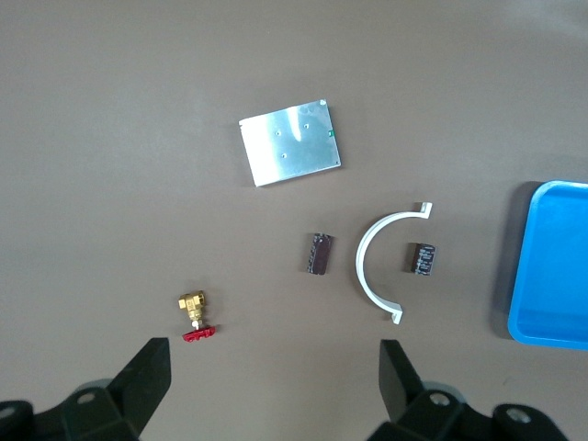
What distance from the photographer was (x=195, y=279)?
58.4 cm

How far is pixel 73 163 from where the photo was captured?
1.835 feet

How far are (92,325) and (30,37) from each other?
46.1 centimetres

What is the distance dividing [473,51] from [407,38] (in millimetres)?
105

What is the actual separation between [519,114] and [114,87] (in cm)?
63.3

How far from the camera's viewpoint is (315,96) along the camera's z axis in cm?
54.9

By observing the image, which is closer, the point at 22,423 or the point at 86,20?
the point at 22,423

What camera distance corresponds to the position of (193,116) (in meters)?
0.55

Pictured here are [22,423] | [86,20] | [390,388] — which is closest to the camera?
[22,423]

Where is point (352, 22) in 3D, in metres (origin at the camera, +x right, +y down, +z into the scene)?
(0.084, -0.306, 0.536)

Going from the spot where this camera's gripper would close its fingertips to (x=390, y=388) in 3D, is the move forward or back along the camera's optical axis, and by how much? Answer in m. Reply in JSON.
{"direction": "back", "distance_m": 0.029}

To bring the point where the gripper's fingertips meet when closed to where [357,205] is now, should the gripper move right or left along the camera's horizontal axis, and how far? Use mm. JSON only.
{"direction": "right", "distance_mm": 108}

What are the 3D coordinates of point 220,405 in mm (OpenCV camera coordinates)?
(-131, 313, 612)

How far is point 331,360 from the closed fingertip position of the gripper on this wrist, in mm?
475

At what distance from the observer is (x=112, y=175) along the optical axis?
56.2 cm

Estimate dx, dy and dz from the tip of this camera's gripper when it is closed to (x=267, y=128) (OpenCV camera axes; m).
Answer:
(-0.032, -0.201, 0.350)

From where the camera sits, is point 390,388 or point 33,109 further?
point 33,109

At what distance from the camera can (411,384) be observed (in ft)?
0.38

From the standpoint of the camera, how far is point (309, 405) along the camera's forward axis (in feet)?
2.01

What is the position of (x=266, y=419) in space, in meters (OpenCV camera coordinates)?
(-0.052, 0.339, 0.616)

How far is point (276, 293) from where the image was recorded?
0.59 meters

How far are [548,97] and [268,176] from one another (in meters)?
0.45

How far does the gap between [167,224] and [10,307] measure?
302mm

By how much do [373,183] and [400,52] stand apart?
0.20 m

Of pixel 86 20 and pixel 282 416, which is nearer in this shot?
pixel 86 20

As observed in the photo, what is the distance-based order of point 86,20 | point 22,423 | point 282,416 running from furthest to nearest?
point 282,416 > point 86,20 > point 22,423

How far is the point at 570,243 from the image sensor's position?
0.58 metres
